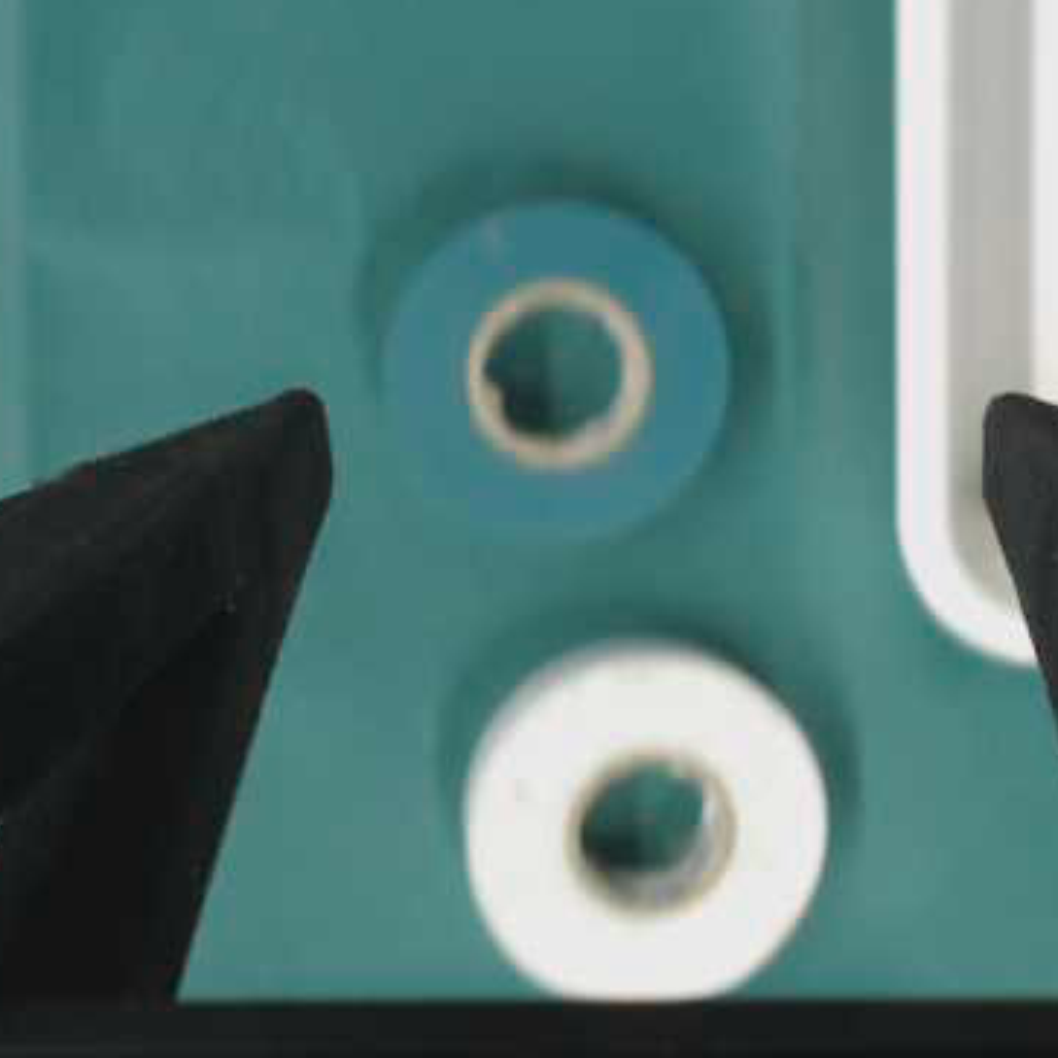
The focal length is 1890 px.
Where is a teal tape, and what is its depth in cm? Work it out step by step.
Location: (531, 243)
Edges: (386, 370), (727, 370)
Span in pixels = 727 - 386 = 341 px
True span ~ 6.9 cm
Depth = focal length * true span / span in pixels = 1890 * 6.9 / 341 = 38.2 cm
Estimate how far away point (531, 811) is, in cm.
38.7
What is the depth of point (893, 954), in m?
0.416
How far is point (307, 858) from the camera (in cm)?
39.4
